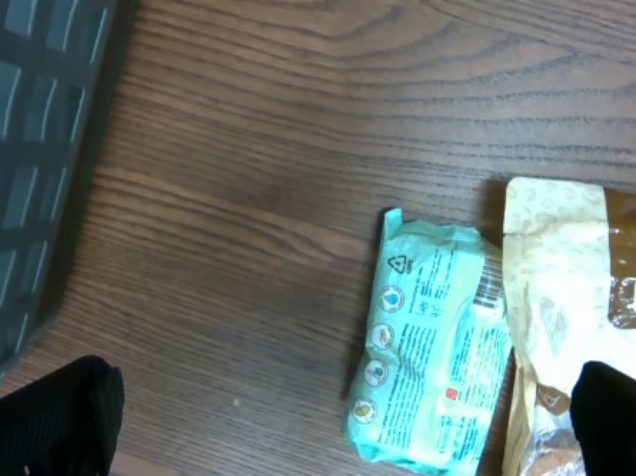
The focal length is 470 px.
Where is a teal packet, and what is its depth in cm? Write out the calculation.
Position in the image: (429, 378)
Edge pixels: (368, 332), (507, 359)
Size in pixels = sqrt((507 - 368)^2 + (359 - 332)^2) = 142 px
Actual size: about 7.0 cm
Distance = focal length * actual size / size in pixels = 470 * 7.0 / 142 = 23.2 cm
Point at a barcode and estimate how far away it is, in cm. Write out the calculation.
Position in the image: (489, 295)
Edge pixels: (488, 256), (488, 306)
Size in pixels = 306 - 256 = 50 px
Actual size: about 2.4 cm
Distance = focal length * actual size / size in pixels = 470 * 2.4 / 50 = 22.6 cm
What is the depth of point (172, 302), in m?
0.260
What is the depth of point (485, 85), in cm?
23.9
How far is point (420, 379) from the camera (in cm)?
22.6
